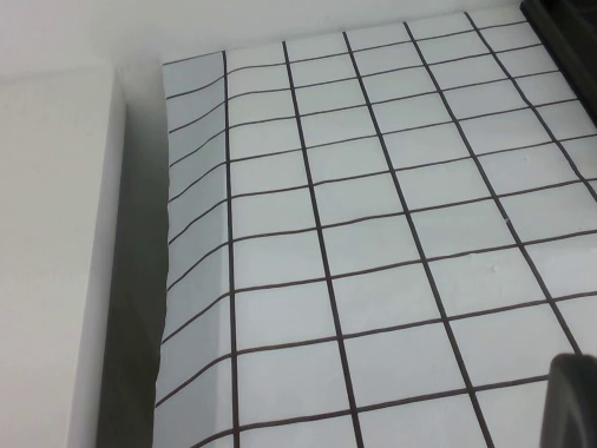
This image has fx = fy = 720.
[INFO] viewer distance to the white block at column 30, row 288: 409 mm.
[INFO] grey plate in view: 0.
[INFO] point column 339, row 281 distance from viewpoint: 392 mm.
